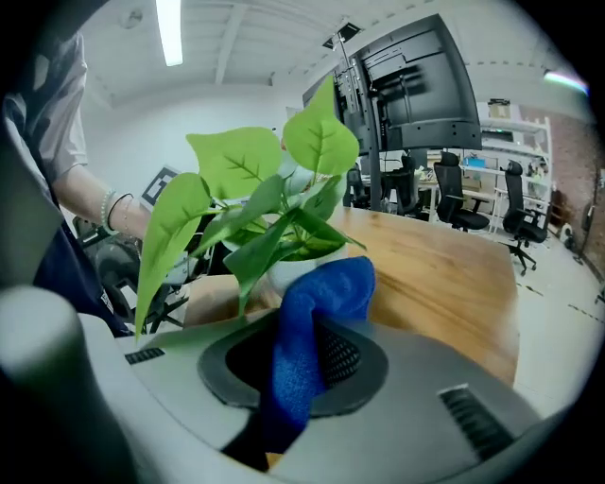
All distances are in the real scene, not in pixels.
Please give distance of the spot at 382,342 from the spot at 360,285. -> 5.9 cm
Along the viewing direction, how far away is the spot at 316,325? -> 8.8 cm
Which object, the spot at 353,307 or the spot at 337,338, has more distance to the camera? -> the spot at 353,307
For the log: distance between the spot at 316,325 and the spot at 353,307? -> 3.9 cm
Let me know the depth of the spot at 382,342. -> 5.6 cm
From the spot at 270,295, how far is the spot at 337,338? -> 15.2 cm
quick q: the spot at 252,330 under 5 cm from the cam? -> no
